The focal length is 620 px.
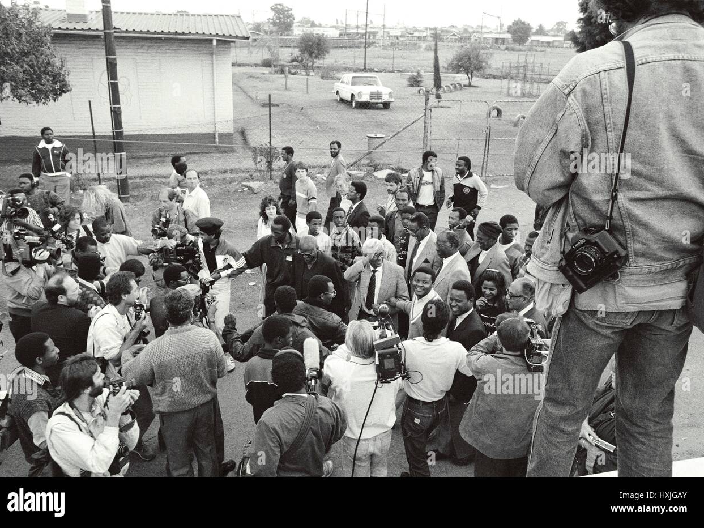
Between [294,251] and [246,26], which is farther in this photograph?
[246,26]

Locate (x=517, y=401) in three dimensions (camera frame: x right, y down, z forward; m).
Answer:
(1.09, 0.90, 4.10)

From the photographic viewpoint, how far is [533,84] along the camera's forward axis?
35.7 metres

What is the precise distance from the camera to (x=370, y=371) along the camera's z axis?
4.30 metres

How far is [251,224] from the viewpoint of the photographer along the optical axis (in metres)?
12.4

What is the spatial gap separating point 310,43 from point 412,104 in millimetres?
14530

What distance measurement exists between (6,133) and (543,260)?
19105 millimetres

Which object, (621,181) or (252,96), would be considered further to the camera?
(252,96)

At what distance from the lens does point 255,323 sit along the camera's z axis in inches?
315

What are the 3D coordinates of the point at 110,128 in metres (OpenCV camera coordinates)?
(-7.30, -4.10, 18.72)

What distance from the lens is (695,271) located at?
2175 millimetres

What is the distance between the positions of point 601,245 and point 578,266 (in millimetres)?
105

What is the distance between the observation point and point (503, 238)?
6.93 meters

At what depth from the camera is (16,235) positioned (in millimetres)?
6469

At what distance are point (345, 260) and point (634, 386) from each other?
5.00 metres

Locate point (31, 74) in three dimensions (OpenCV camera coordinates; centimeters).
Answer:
(-748, -442, 1445)

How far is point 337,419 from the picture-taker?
4042mm

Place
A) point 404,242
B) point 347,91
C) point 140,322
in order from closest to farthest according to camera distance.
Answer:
1. point 140,322
2. point 404,242
3. point 347,91

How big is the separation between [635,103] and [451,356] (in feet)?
9.26

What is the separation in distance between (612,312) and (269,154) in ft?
45.7

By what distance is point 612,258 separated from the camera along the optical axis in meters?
2.12

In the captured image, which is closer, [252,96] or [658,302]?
[658,302]

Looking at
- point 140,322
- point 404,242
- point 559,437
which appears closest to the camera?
point 559,437
